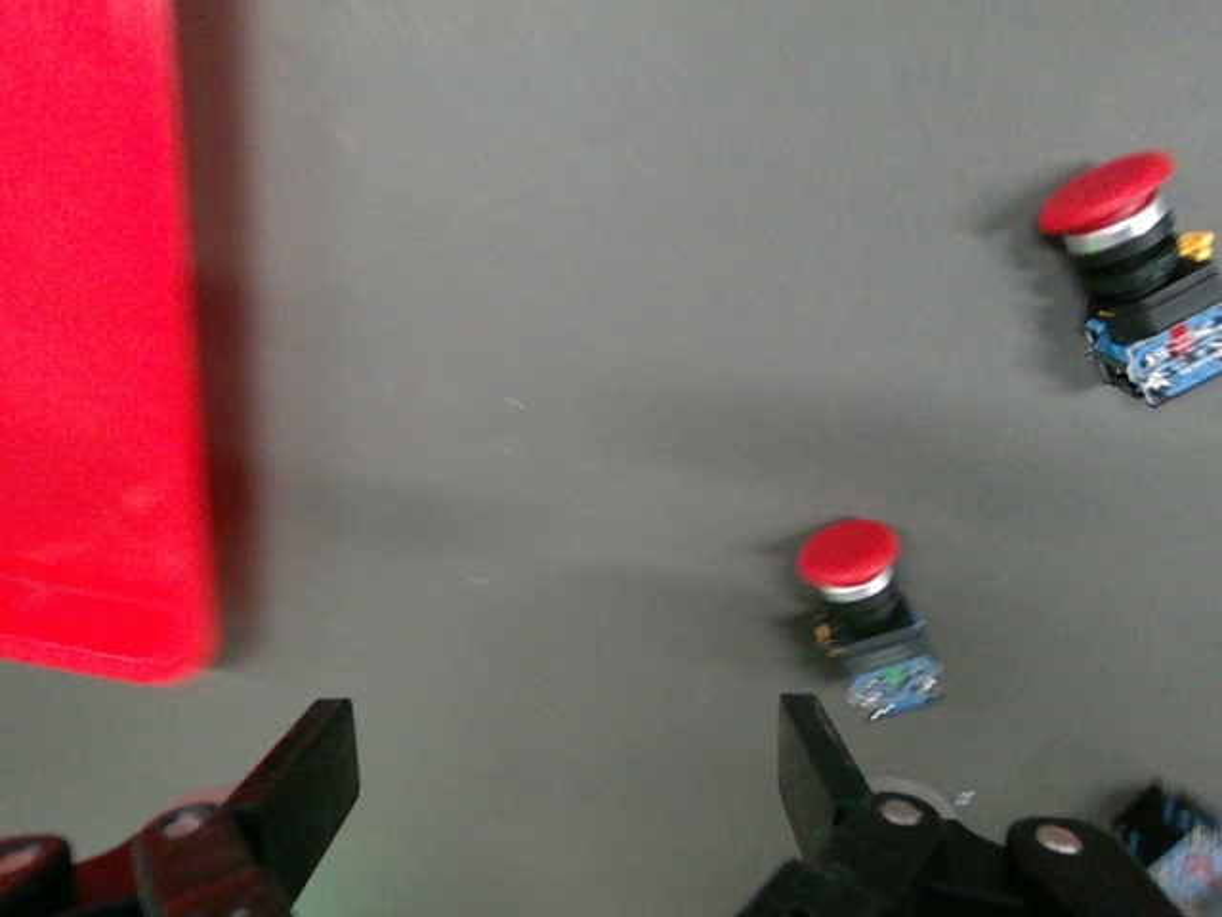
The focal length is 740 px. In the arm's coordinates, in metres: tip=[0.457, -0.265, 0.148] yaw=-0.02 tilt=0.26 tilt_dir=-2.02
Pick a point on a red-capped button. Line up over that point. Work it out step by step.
Red-capped button: pixel (1104, 195)
Spot straight below the gripper: (632, 494)
Error right in the image ≈ 0.150 m
Error up in the image ≈ 0.116 m
Image right, in the arm's axes = (cos(yaw), sin(yaw)) = (cos(-0.02), sin(-0.02)) = (1.000, -0.020)
Image up, in the arm's axes = (-sin(yaw), cos(yaw)) = (0.020, 1.000)
Move = error right × image right + error up × image up = 0.150 × (1.000, -0.020) + 0.116 × (0.020, 1.000) = (0.152, 0.113) m
Target = tip + move = (0.457, -0.265) + (0.152, 0.113) = (0.609, -0.152) m
Distance to move = √(0.152² + 0.113²) = 0.189 m
Lined up already (within 0.02 m)? 0.189 ≥ 0.02, so no
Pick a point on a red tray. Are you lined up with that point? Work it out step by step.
Red tray: pixel (104, 507)
Spot straight below the gripper: (632, 494)
Error right in the image ≈ -0.246 m
Error up in the image ≈ -0.010 m
Image right, in the arm's axes = (cos(yaw), sin(yaw)) = (cos(-0.02), sin(-0.02)) = (1.000, -0.020)
Image up, in the arm's axes = (-sin(yaw), cos(yaw)) = (0.020, 1.000)
Move = error right × image right + error up × image up = -0.246 × (1.000, -0.020) + (-0.010) × (0.020, 1.000) = (-0.246, -0.005) m
Target = tip + move = (0.457, -0.265) + (-0.246, -0.005) = (0.211, -0.270) m
Distance to move = √((-0.246)² + (-0.005)²) = 0.246 m
Lined up (within 0.02 m)? 0.246 ≥ 0.02, so no
